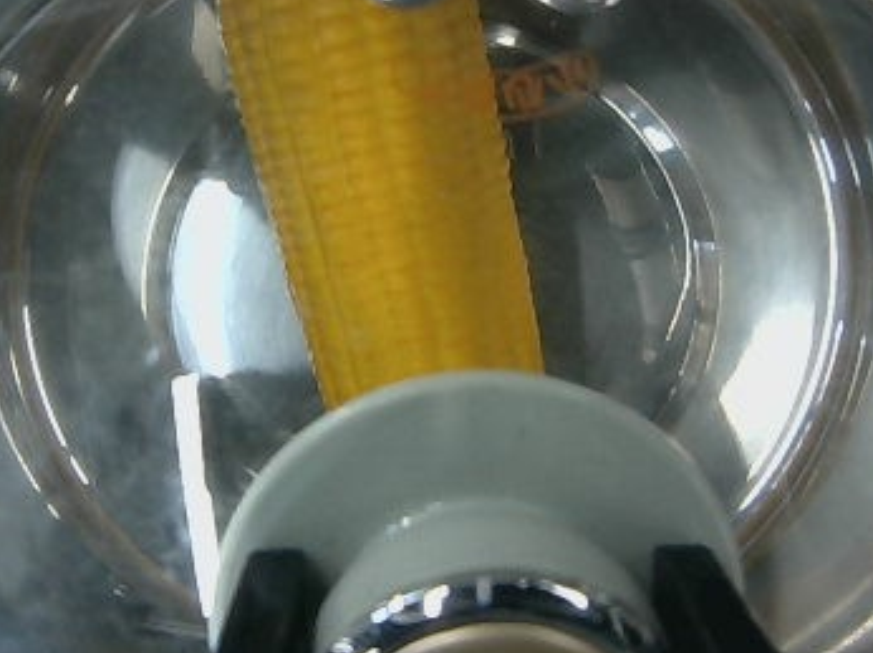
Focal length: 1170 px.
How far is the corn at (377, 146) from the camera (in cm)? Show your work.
Physical size ≈ 4.8 cm
Endpoints: (257, 175), (501, 118)
Apparent size = √((501 - 257)² + (175 - 118)²) = 251 px
Distance from the camera = focal length · physical size / apparent size = 1170 · 4.8 / 251 = 22.4 cm
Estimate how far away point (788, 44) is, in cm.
23.0
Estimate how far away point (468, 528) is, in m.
0.137
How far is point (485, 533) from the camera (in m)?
0.136
